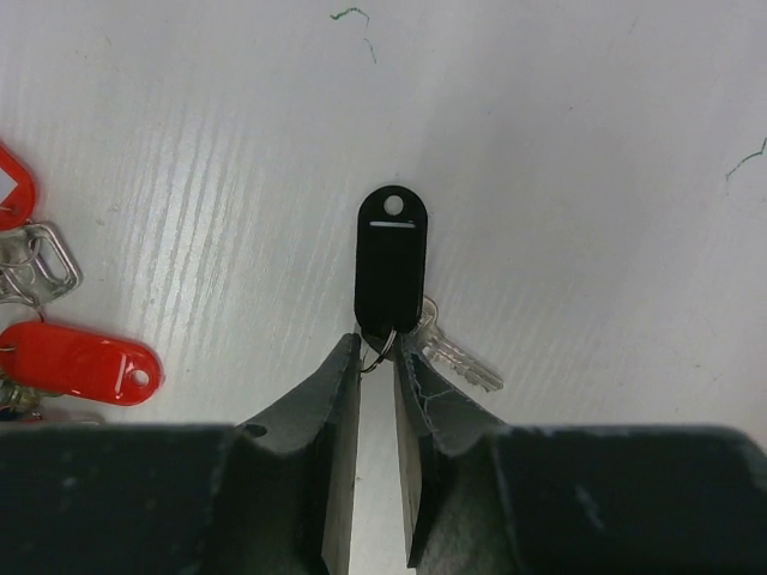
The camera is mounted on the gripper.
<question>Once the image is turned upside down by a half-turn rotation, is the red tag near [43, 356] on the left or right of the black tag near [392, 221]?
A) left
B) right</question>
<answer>B)</answer>
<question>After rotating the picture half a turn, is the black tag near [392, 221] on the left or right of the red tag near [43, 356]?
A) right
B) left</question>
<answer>B)</answer>
